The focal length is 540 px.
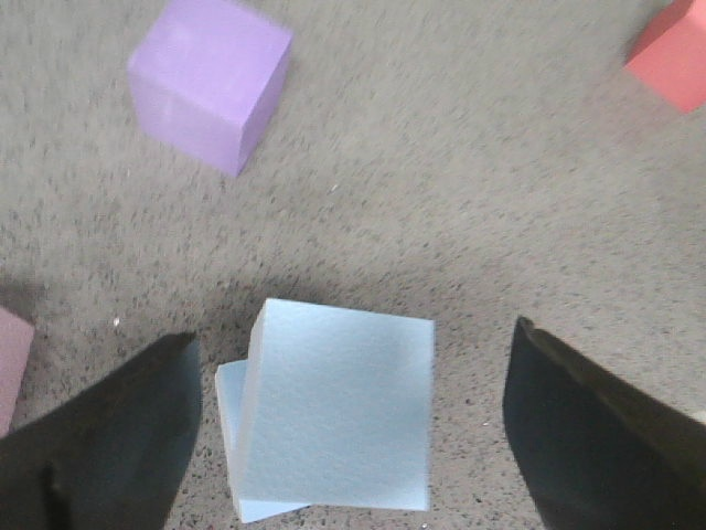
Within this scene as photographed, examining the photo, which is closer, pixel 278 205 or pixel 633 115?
pixel 278 205

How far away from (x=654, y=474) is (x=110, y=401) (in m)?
0.07

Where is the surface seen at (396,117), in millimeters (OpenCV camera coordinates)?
(28, -81, 355)

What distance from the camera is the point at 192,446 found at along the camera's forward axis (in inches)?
4.03

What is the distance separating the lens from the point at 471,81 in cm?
38.0

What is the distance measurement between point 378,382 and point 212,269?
14.8 centimetres

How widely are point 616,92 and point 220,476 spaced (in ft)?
1.24

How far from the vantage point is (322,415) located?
0.17 meters

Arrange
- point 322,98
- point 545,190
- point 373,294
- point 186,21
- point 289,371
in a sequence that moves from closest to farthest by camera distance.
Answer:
point 289,371 → point 186,21 → point 373,294 → point 322,98 → point 545,190

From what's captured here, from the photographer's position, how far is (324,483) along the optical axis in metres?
0.16

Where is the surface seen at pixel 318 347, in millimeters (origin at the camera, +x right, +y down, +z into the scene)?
(-11, 34, 174)

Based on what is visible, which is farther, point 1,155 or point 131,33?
point 131,33

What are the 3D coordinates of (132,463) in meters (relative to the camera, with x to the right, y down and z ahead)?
(-0.033, 0.033, 0.081)

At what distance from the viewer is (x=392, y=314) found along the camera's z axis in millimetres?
313

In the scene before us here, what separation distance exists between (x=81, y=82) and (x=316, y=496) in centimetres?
26.1

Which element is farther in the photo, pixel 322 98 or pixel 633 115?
pixel 633 115

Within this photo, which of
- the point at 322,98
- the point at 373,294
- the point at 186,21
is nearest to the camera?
the point at 186,21

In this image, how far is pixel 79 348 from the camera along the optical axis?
266 millimetres

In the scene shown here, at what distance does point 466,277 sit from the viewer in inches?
13.09

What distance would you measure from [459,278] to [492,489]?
0.12 meters

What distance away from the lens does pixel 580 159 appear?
384 millimetres

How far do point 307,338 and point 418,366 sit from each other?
39mm

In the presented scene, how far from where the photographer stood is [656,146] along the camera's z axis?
0.41 metres
